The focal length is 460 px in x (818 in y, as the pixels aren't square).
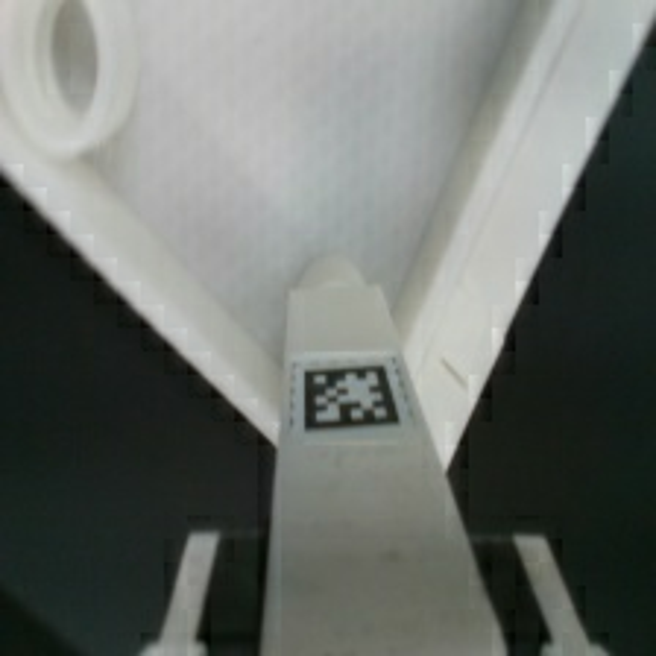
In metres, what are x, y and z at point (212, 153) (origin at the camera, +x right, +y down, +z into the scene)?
(-0.044, -0.035, 0.170)

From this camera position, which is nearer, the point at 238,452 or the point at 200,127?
the point at 200,127

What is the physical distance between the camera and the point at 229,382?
0.158 metres

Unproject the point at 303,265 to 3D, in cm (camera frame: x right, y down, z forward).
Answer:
(-1.1, -1.3, 17.8)

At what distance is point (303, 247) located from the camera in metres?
0.177

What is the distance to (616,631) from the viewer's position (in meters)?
0.218

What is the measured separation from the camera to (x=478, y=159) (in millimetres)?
156

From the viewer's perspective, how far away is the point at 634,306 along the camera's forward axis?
0.628ft

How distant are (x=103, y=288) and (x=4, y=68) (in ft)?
0.177

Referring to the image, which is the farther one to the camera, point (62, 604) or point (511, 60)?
point (62, 604)

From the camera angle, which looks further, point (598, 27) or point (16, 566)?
point (16, 566)

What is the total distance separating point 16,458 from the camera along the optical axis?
0.614 feet

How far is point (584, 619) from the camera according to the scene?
21.6cm

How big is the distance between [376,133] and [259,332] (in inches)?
2.45

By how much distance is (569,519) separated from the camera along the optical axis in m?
0.206

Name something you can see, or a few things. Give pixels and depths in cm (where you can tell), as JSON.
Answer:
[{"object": "tabletop", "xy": [206, 265], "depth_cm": 17.6}, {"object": "leg", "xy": [352, 484]}]

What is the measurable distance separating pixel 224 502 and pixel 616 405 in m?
0.169

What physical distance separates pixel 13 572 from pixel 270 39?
0.165 meters
